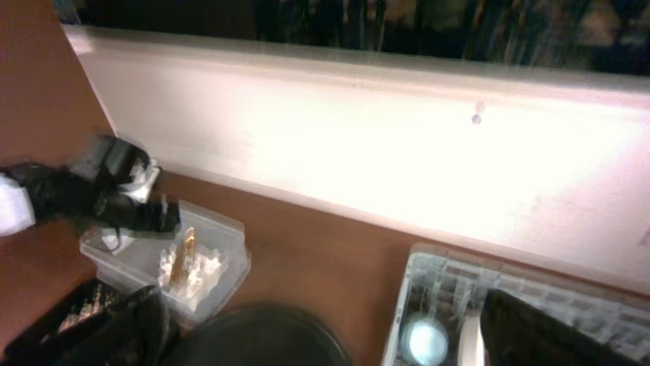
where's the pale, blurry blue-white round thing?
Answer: It's in the wire rack on the right.
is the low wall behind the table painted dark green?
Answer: No, the low wall is white, not dark green.
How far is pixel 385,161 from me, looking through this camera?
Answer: Around 29 inches.
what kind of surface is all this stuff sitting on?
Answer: a brown tabletop
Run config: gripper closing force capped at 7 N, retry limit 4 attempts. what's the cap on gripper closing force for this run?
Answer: The gripper closing force is capped at 7 N.
